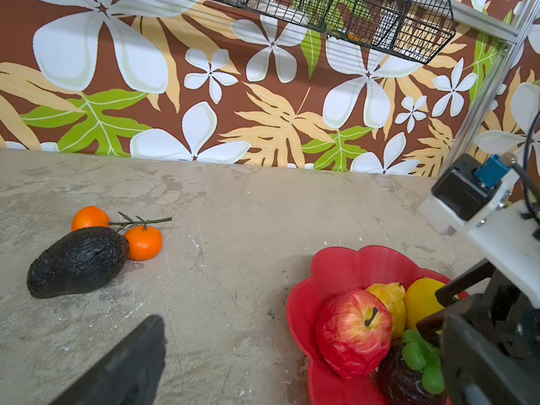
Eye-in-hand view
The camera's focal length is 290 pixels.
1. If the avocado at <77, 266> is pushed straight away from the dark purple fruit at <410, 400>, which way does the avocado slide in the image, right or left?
left
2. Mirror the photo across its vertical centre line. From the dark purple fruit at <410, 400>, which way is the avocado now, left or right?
right
